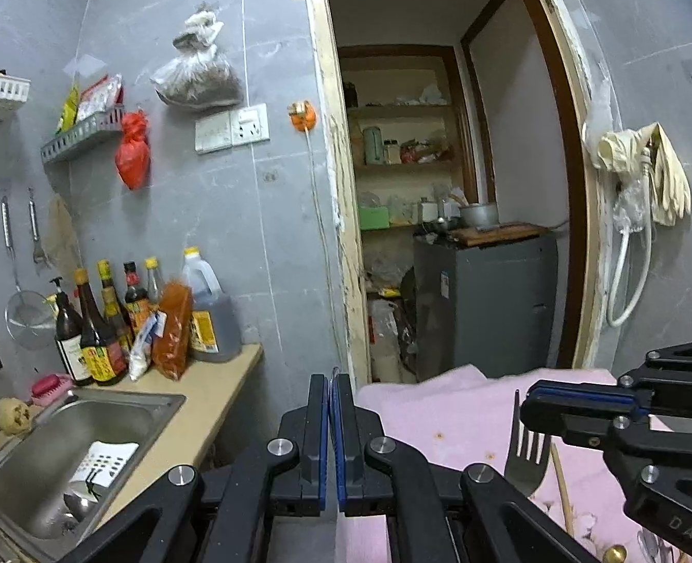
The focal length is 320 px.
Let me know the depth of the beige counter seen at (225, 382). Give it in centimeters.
~56 cm
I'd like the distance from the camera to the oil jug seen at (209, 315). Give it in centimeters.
~61 cm
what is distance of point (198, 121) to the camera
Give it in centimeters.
~60 cm
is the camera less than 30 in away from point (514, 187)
No
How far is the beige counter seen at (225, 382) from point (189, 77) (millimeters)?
~630 mm
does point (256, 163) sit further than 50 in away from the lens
No
